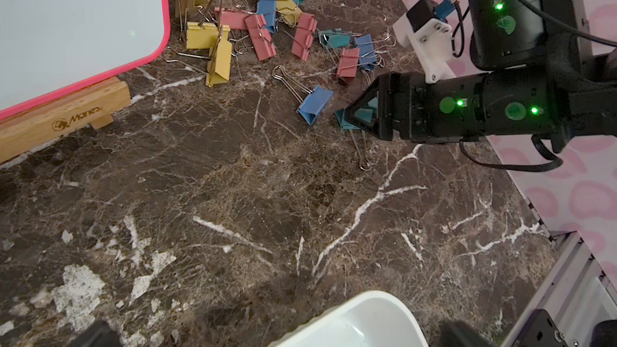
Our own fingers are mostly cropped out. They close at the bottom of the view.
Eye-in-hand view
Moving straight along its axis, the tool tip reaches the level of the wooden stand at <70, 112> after 168 mm.
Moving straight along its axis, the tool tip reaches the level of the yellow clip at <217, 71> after 295 mm.
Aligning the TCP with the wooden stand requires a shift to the left.
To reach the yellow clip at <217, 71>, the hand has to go left.
